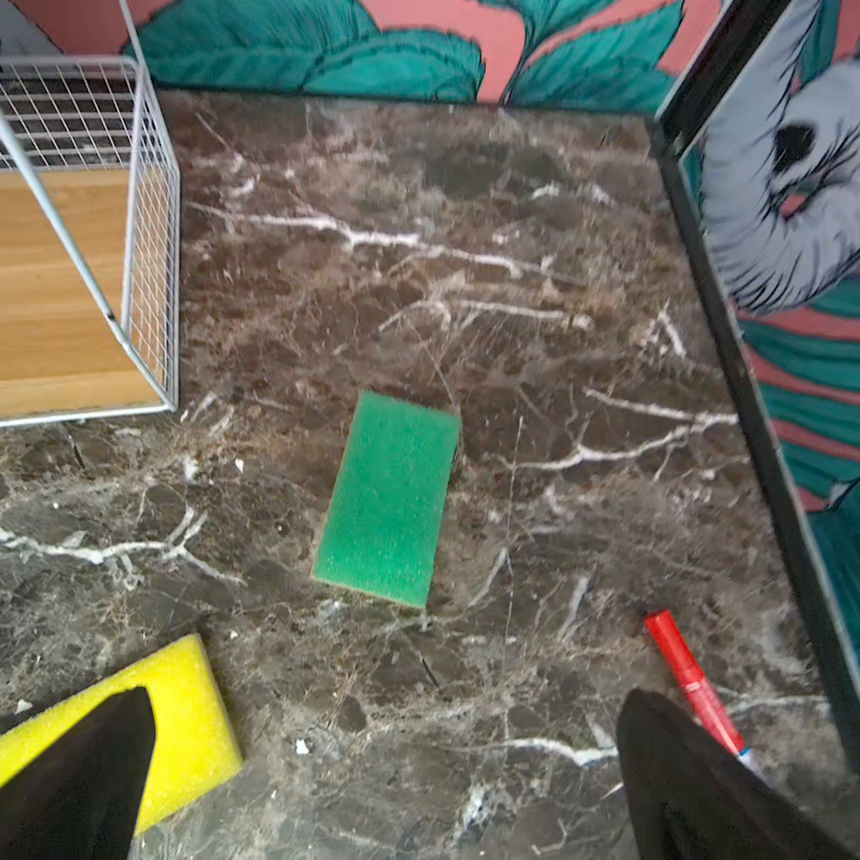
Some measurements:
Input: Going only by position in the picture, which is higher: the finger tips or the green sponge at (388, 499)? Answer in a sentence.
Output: In the picture, the green sponge at (388, 499) appears higher than the finger tips.
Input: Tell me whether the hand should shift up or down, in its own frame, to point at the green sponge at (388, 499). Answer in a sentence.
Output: In the gripper's own frame, the vertical direction toward the green sponge at (388, 499) is down.
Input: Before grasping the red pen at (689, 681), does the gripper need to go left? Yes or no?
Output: No
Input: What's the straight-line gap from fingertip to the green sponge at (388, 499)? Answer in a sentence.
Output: The Euclidean distance from the gripper fingertips to the green sponge at (388, 499) is 20.0 cm.
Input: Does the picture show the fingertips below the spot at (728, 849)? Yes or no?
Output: No.
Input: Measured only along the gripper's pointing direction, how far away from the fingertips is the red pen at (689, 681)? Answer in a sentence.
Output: Looking down the gripper's axis, the fingertips are behind the red pen at (689, 681) by 12.9 cm.
